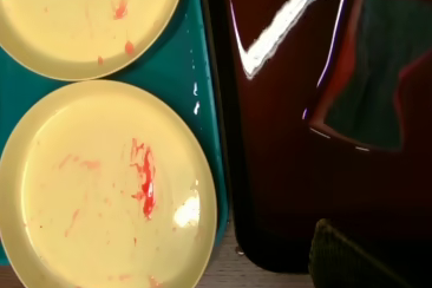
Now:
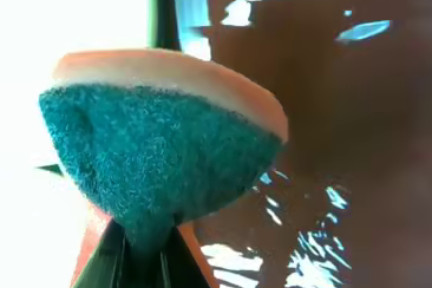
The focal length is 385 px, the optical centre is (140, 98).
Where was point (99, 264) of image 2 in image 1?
on the gripper
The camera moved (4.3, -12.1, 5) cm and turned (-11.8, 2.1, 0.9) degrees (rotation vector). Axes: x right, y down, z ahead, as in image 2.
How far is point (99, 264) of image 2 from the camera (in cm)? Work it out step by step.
Match in image 1: it moves with the camera, so can't triangulate
Depth ≈ 6.8 cm
